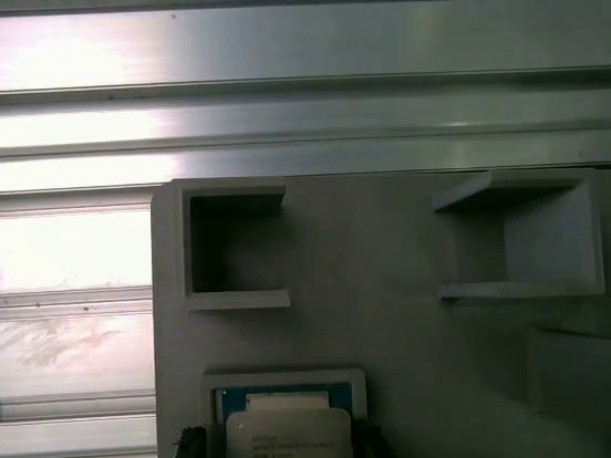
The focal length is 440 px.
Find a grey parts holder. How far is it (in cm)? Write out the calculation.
Location: (526, 224)
Edge pixels: (456, 237), (599, 230)
Size in the image = √((599 - 456)² + (237 - 230)²) = 143 px
Real size ≈ 4.6 cm
Distance from the camera = focal length · real size / size in the image = 440 · 4.6 / 143 = 14.2 cm
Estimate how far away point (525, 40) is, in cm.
17.8
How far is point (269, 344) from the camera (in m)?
0.164
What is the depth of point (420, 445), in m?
0.164
